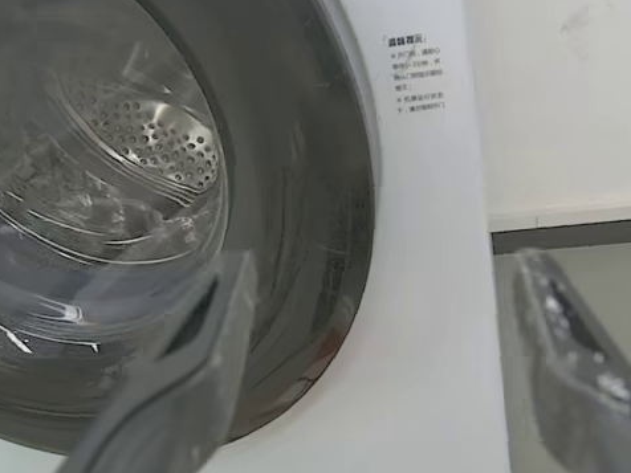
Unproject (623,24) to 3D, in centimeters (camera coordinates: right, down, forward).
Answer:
(43.2, -29.8, 87.5)

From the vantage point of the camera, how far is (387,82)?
393 millimetres

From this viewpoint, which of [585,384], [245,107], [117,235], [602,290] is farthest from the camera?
[602,290]

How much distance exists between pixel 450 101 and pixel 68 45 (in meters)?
0.264

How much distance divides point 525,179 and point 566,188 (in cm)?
6.8

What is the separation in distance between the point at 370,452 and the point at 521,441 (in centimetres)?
27.7

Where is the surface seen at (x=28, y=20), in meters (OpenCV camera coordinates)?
(-0.193, -0.146, 0.456)

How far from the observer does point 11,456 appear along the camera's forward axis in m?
0.648

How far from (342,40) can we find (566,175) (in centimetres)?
77.6

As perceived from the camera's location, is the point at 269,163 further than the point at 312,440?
No

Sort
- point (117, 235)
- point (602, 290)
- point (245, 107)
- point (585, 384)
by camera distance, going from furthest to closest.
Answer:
point (602, 290)
point (117, 235)
point (245, 107)
point (585, 384)

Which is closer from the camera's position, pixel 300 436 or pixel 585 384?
pixel 585 384

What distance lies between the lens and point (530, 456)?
0.730 m

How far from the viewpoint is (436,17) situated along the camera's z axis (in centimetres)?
37.1

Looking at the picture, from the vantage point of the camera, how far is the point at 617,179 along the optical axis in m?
1.001

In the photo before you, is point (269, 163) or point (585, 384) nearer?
point (585, 384)

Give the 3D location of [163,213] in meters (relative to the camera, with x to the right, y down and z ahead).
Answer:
(-0.116, -0.018, 0.515)

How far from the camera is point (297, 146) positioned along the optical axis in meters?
0.378

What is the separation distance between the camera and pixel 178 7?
362 mm

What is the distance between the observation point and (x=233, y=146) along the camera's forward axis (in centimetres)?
40.0

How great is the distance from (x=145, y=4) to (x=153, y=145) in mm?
135

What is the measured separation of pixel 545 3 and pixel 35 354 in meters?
0.775

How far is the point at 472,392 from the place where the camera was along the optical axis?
507 millimetres
